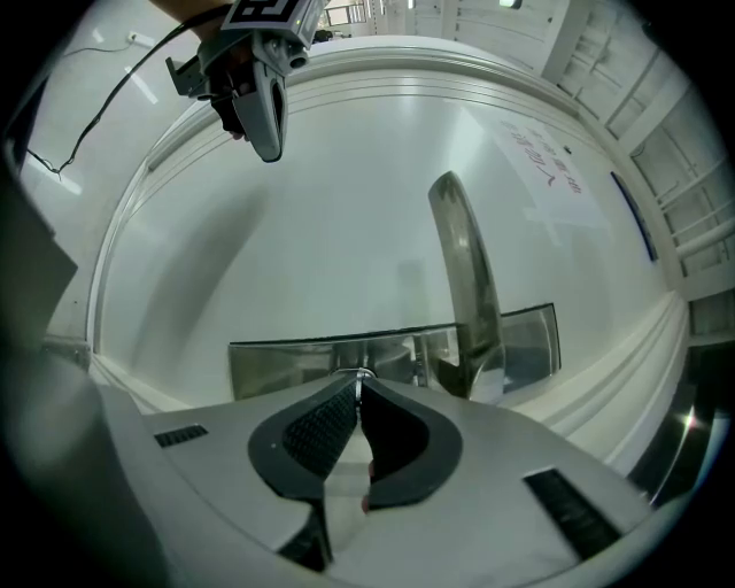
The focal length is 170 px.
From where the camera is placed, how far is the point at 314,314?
15.3 centimetres

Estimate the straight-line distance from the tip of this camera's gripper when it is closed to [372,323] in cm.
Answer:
4.9

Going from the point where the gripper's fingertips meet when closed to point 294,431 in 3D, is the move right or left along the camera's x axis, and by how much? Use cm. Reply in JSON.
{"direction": "left", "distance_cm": 1.9}

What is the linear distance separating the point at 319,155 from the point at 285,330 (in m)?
0.230

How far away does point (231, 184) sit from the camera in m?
0.209

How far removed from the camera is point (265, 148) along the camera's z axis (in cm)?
13.6

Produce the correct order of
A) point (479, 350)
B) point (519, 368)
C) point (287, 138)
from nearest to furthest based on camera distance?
point (479, 350)
point (519, 368)
point (287, 138)

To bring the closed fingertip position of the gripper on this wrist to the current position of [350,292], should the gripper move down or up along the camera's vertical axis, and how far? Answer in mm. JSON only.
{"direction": "up", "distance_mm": 52}

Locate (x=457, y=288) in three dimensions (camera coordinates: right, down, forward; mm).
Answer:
(49, -1, 86)

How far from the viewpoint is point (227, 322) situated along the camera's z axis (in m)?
0.159

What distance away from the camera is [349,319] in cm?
14.9

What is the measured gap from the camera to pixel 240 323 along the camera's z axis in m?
0.157

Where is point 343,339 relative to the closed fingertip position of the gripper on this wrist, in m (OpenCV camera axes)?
(-0.012, -0.012, 0.037)

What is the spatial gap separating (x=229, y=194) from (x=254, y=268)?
0.155 meters

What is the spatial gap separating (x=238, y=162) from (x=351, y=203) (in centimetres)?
25.4

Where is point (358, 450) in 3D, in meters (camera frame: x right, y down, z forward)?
(-0.005, 0.121, 0.104)

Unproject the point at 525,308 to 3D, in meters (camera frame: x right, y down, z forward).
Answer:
(0.158, 0.017, 0.135)

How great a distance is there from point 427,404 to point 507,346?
0.386ft

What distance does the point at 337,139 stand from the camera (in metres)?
0.206

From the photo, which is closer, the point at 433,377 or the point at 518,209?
the point at 433,377

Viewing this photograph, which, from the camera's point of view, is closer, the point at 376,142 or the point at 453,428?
the point at 453,428

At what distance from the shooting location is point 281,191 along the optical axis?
191 millimetres

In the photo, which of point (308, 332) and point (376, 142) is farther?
point (376, 142)

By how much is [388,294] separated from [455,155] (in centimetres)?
21.4

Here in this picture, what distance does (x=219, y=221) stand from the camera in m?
0.193

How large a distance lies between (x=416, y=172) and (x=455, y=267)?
0.159 m

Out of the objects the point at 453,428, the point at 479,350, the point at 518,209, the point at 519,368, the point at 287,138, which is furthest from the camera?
the point at 287,138
